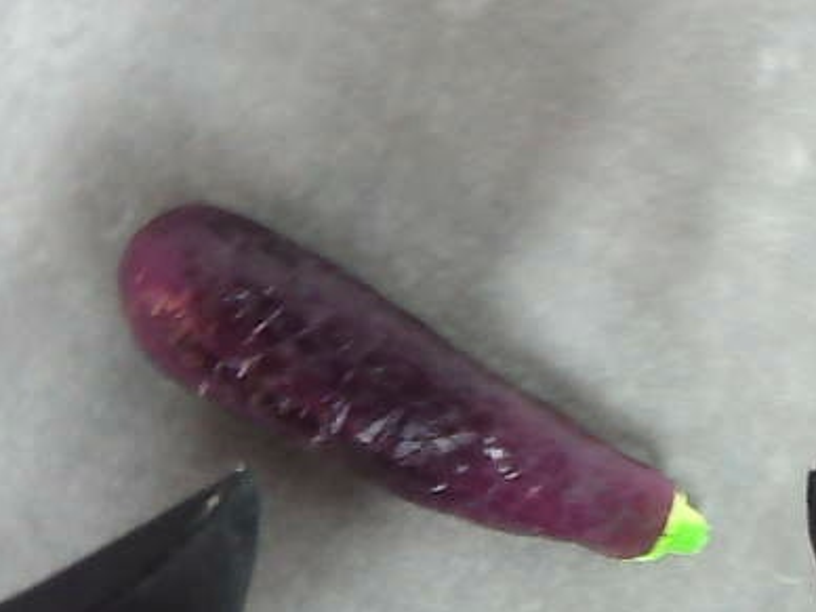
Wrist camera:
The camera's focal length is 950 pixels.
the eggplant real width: 36 mm.
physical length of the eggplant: 167 mm.
